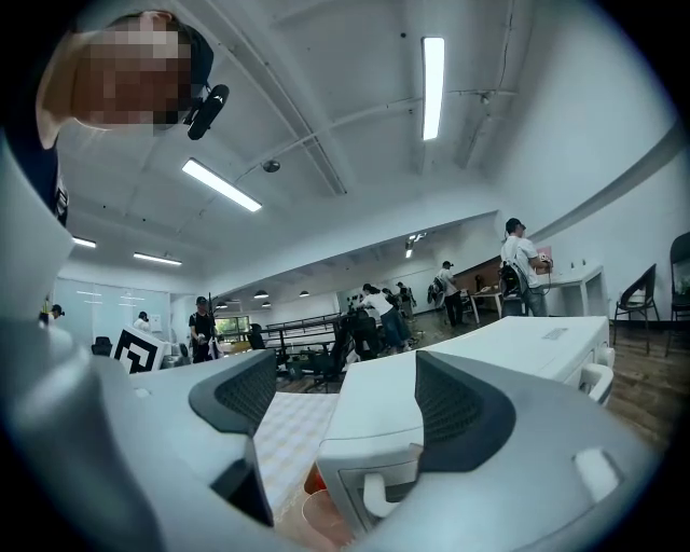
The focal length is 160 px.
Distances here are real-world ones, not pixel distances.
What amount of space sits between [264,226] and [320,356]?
3.17m

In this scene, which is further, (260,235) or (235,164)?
(260,235)

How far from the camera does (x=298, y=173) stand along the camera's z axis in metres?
2.50

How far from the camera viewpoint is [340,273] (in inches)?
198.08

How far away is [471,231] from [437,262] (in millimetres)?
1429

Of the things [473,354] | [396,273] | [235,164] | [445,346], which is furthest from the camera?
[396,273]

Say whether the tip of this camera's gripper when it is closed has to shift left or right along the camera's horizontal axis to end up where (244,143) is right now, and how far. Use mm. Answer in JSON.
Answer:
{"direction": "left", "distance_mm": 1413}

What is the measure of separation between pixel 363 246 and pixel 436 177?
1.94 meters

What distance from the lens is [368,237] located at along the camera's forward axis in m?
2.85

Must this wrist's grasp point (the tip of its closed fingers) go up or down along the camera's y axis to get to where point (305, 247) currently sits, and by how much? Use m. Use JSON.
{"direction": "up", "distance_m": 0.541}

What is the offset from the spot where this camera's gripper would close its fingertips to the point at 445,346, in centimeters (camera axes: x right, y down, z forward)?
(21.7, 10.4, 18.4)

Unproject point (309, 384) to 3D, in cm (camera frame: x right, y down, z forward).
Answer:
(-56.4, 182.2, 228.7)

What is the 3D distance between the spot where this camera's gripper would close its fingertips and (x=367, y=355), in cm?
259.3

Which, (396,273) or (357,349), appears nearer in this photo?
(357,349)

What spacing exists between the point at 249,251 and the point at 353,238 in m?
2.62

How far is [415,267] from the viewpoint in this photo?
4.81m

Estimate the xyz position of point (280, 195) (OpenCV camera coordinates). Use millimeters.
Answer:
(-1268, -1503, 2930)

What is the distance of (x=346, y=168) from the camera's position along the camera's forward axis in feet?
8.23

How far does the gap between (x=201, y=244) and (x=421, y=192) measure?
5560 mm

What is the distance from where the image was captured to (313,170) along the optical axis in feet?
8.28

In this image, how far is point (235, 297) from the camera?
4.90 m

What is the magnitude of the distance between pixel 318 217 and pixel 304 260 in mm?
928

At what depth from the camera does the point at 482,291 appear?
3018 millimetres

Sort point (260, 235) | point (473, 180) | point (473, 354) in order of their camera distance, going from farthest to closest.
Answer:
point (260, 235) > point (473, 180) > point (473, 354)

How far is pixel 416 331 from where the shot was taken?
4.22m

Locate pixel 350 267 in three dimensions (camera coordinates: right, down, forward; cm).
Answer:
(18.6, -11.4, 503.7)
